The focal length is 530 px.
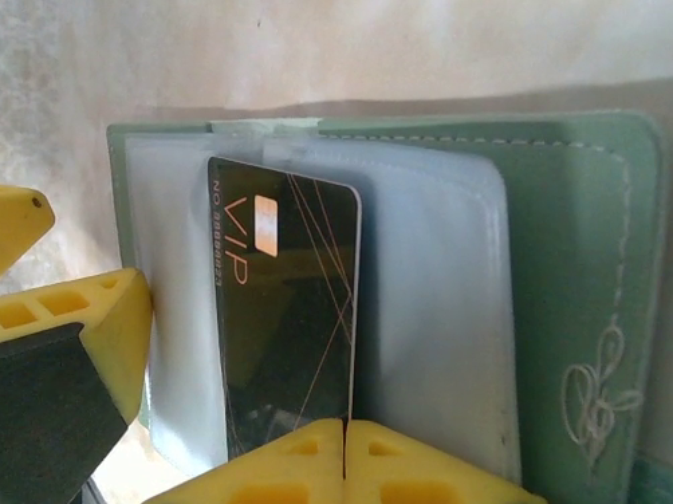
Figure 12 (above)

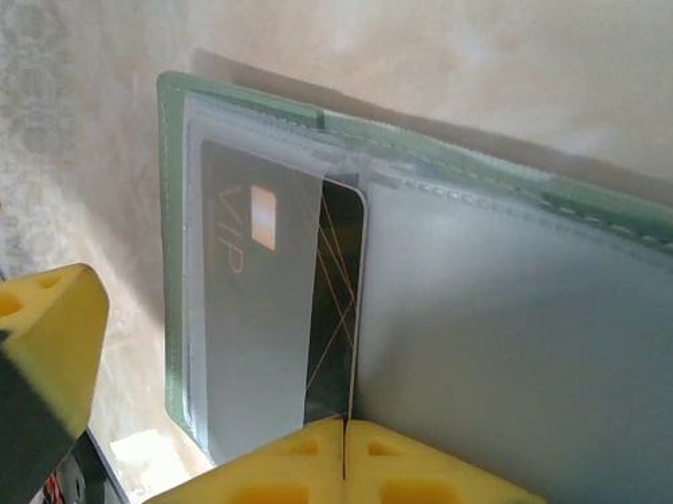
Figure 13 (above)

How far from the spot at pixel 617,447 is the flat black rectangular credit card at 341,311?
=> 2.0 inches
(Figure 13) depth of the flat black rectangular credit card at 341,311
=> 4.0 inches
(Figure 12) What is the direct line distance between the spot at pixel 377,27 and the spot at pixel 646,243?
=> 2.2 inches
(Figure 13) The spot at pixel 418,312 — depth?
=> 3.4 inches
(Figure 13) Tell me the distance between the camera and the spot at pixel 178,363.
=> 6.4 inches
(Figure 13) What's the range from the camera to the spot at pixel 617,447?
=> 2.6 inches
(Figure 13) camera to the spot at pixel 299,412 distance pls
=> 4.5 inches
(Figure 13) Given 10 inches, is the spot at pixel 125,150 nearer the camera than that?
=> yes
